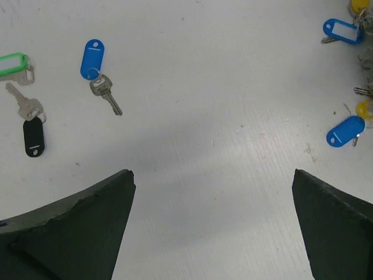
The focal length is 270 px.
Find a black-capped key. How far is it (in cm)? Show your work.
Position in the image: (33, 136)
Endpoints: (32, 119), (36, 157)
Apparent span = sqrt((36 - 32)**2 + (157 - 119)**2) = 38 px
Actual span ~ 4.5 cm
Distance = focal length * actual span / apparent span = 270 * 4.5 / 38 = 32.0 cm
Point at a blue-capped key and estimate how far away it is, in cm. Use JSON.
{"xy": [95, 67], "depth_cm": 31.1}
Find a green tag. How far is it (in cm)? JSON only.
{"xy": [11, 65], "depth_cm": 30.7}
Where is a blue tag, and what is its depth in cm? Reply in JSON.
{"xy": [346, 131], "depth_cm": 30.9}
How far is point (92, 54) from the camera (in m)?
0.31
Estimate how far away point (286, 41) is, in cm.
31.9
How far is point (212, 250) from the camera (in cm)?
30.6
